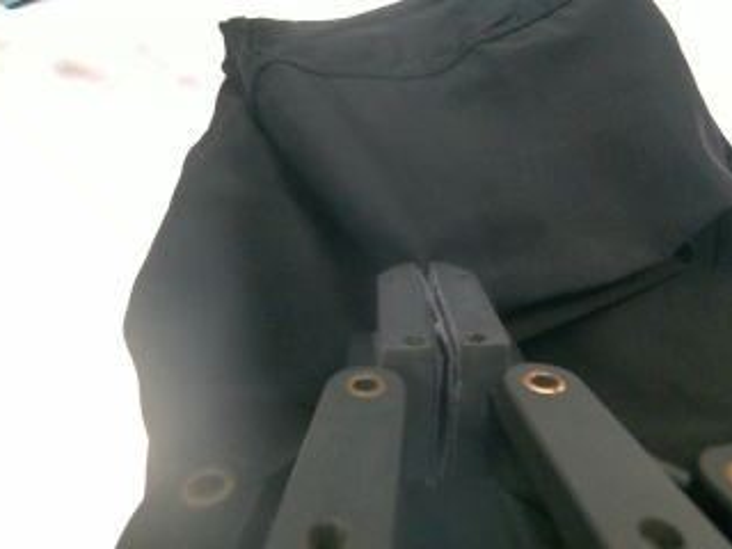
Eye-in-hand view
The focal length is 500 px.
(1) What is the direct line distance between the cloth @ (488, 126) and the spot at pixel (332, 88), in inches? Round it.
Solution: 3
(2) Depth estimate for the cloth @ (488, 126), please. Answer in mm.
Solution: 199
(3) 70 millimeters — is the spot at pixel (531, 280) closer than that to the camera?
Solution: no
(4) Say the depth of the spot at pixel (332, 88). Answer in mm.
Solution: 216
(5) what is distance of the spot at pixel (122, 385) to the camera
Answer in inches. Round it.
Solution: 6
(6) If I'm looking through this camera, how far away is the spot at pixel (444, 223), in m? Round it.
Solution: 0.17
